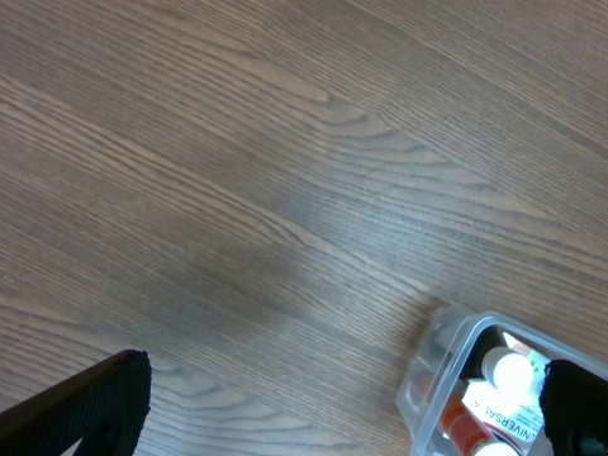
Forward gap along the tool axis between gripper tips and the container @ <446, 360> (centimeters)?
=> about 17.1 centimeters
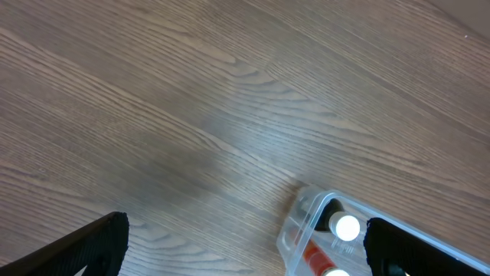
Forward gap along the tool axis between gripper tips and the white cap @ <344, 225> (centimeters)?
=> about 14.2 centimeters
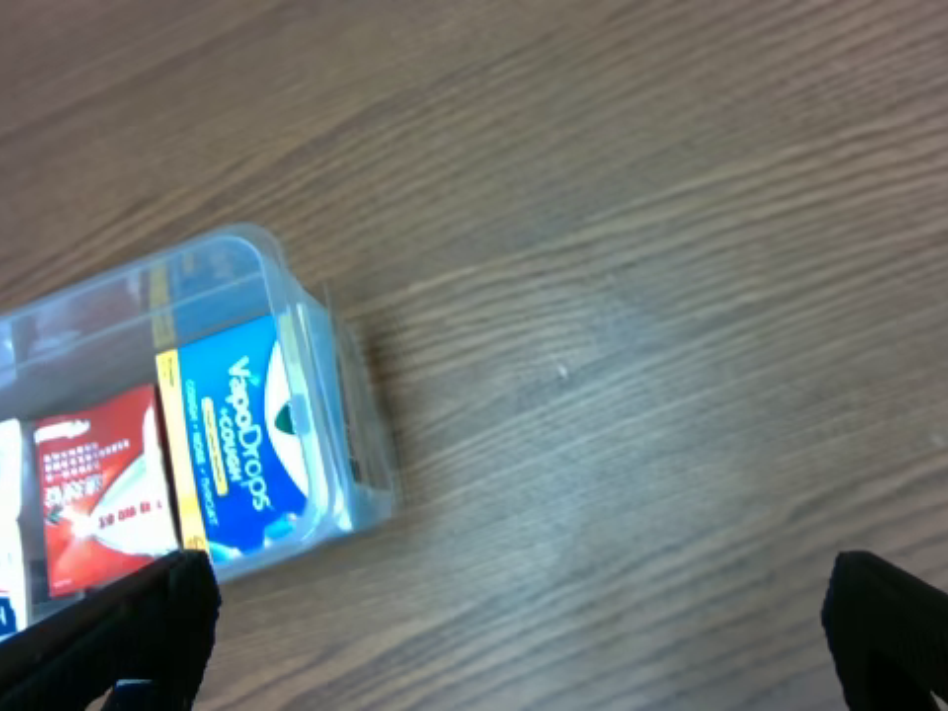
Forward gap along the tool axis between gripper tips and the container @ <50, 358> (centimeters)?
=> about 20.5 centimeters
